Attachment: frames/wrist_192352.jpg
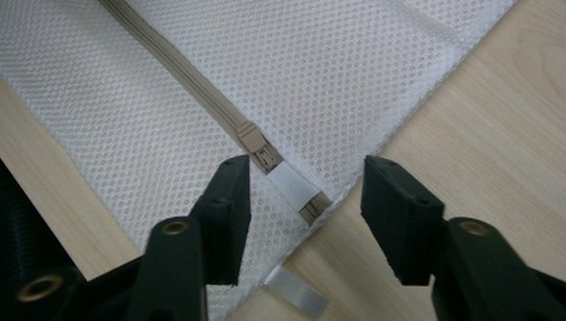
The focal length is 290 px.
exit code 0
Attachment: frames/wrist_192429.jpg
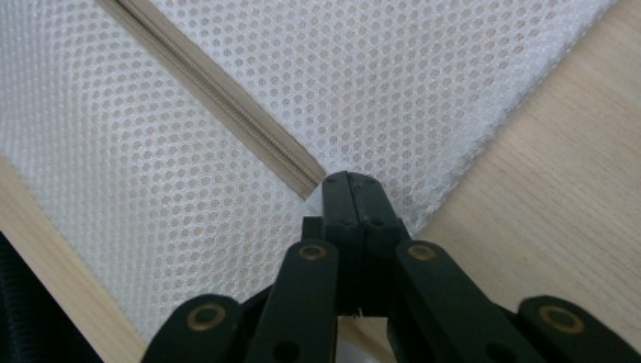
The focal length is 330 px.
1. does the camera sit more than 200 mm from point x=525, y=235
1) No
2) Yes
1) No
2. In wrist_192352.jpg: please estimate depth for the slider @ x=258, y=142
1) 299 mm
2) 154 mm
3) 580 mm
2) 154 mm
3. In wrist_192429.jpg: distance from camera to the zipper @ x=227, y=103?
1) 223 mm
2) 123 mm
2) 123 mm
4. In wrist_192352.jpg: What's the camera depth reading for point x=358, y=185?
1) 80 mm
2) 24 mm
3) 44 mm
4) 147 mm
4) 147 mm
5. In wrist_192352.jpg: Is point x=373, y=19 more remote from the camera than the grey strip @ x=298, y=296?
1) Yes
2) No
1) Yes
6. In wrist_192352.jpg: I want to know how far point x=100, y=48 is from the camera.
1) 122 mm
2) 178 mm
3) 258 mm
2) 178 mm
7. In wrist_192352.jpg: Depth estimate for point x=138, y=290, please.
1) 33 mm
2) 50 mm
2) 50 mm
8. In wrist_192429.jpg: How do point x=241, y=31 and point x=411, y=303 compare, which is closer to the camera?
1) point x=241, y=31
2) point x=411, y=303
2) point x=411, y=303
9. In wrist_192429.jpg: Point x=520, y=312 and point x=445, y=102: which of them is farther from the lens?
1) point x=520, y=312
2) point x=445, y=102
2) point x=445, y=102
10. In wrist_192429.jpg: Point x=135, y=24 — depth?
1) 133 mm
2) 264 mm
1) 133 mm
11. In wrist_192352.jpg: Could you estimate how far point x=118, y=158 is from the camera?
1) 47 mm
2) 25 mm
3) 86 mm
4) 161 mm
4) 161 mm
